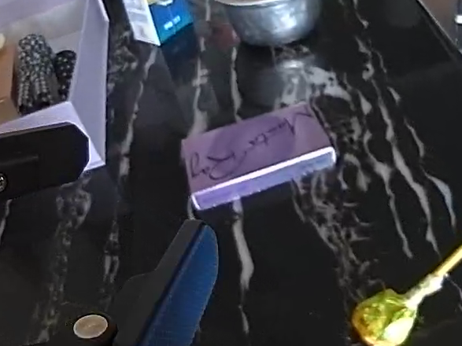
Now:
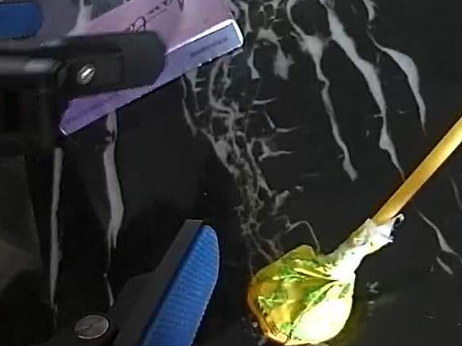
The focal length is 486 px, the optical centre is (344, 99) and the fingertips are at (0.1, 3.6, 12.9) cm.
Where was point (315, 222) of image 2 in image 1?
[387, 280]
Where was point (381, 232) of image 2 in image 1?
[436, 281]
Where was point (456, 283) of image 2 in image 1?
out of view
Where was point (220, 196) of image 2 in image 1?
[323, 262]
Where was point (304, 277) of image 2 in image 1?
[391, 305]
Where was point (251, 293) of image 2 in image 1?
[356, 314]
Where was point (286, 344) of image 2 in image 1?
[373, 345]
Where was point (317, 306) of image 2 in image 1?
[397, 321]
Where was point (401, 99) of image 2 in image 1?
[440, 211]
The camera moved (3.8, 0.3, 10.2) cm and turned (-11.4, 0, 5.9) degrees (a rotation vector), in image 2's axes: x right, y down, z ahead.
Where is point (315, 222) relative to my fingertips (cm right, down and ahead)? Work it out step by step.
Match in image 1: (387, 280)
Lens distortion: significant, but it mostly cancels in the depth
With the camera's turn undone = (387, 280) rotated by (11.4, 0, -5.9) degrees = (397, 171)
Parallax in x = 397 − 315 = 82 px
Pixels from centre = 397 − 344 = 53 px
Depth = (focal length × move right − pixels from centre × move ahead) / parallax = (486 × 3.8 − 53 × 10.2) / 82 = (1846.8 − 540.6) / 82 = 1306.2 / 82 = 15.9 cm
Right of the camera = (x − centre x) × depth / focal length = (315 − 344) × 15.9 / 486 = -0.9 cm
Down from the camera = (y − centre y) × depth / focal length = (222 − 99) × 15.9 / 486 = 4.0 cm
Offset = (right, down, depth) − fingertips = (-0.9, 4.0, 15.9) − (0.1, 3.6, 12.9) = (-1.0, 0.4, 3.0) cm
Is that point where the fingertips would close? no
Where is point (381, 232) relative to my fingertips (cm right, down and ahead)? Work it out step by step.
Match in image 1: (436, 281)
Lens distortion: too large to triangulate
Estimated depth ≈ 11.3 cm
Right of the camera = (x − centre x) × depth / focal length = (381 − 344) × 11.3 / 486 = 0.9 cm
Down from the camera = (y − centre y) × depth / focal length = (232 − 99) × 11.3 / 486 = 3.1 cm
Offset = (right, down, depth) − fingertips = (0.9, 3.1, 11.3) − (0.1, 3.6, 12.9) = (0.8, -0.5, -1.6) cm
Is that point where the fingertips would close? yes
